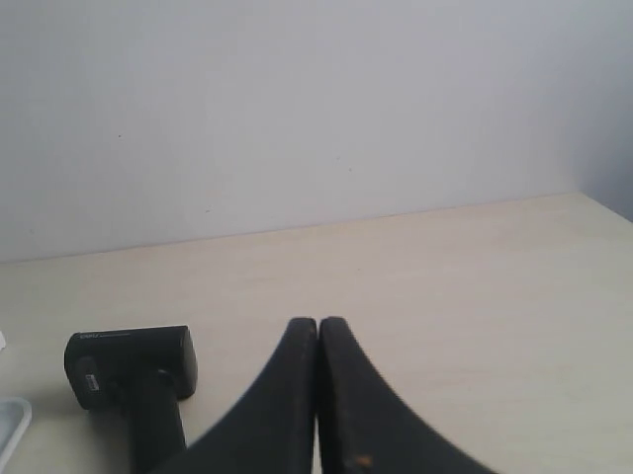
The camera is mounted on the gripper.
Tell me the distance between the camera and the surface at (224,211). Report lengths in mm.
706 mm
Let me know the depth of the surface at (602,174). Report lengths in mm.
713 mm
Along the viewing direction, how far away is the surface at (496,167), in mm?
697 mm
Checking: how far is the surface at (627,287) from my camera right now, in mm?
501 mm
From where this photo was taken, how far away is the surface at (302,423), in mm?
74 mm
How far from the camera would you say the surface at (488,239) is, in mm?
625 mm
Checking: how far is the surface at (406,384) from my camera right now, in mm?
408 mm
